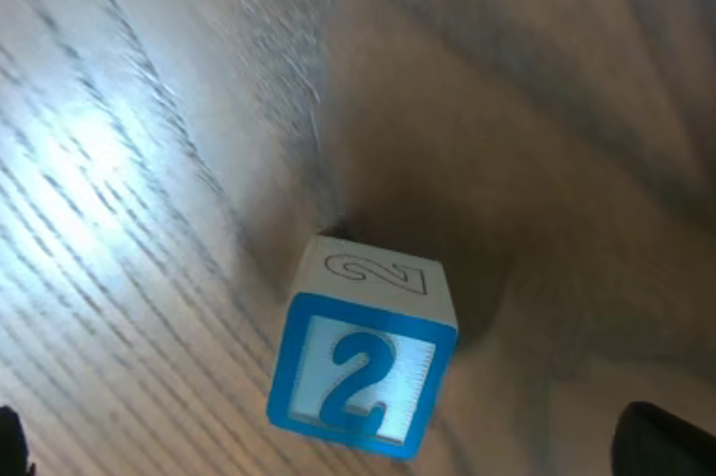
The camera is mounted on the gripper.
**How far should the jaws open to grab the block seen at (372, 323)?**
roughly 2.9 cm

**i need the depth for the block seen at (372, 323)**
Estimated at 10.4 cm.

